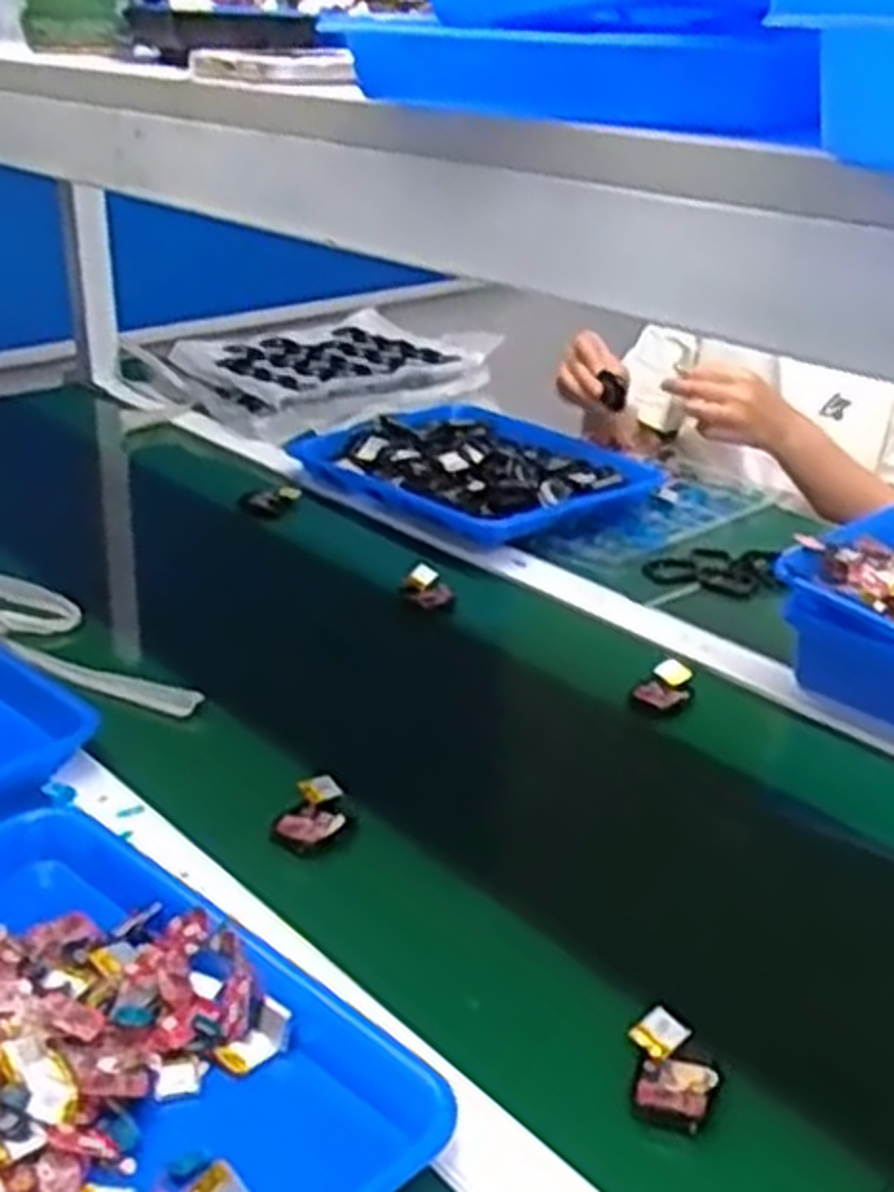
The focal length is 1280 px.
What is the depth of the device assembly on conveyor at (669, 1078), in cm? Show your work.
Edge pixels: (664, 1006), (664, 1128)
True size ≈ 5.6 cm
Size in the image = 1128 - 1006 = 122 px
Depth = focal length · true size / size in the image = 1280 · 5.6 / 122 = 58.8 cm
